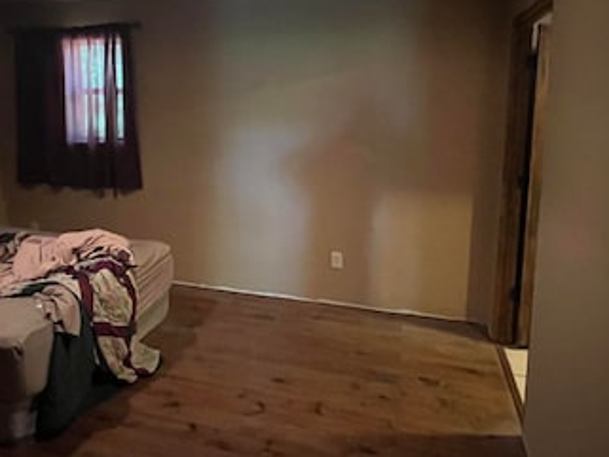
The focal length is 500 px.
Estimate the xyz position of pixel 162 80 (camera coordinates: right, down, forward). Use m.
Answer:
(-1.15, -1.20, 3.81)

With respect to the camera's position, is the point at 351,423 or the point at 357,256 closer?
the point at 351,423

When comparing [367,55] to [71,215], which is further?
[71,215]

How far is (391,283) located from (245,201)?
124cm

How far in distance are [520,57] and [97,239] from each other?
8.84 feet

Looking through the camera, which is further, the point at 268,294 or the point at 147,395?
the point at 268,294

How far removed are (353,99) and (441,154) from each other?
27.6 inches

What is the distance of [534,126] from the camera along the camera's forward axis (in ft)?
9.92

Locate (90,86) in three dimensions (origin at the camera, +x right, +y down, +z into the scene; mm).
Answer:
(-1796, -1190, 3900)

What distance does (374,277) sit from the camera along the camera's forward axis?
380 centimetres

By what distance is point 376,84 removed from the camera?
345 cm

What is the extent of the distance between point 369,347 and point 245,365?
31.0 inches

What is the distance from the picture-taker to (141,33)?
3.74 metres

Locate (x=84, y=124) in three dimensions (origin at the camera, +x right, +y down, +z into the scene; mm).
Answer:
(-1881, -893, 4020)

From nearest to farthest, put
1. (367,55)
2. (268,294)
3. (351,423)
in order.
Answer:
(351,423) < (367,55) < (268,294)

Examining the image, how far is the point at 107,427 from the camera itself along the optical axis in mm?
2456

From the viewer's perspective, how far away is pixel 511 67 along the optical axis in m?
2.94

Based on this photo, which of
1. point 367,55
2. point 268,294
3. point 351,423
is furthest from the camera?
point 268,294

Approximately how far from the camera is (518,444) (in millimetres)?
2520

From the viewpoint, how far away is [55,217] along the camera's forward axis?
438 centimetres

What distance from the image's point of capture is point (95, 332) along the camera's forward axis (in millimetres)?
2624

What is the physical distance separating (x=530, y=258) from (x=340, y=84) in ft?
5.35

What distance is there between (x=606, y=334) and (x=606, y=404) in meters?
0.19
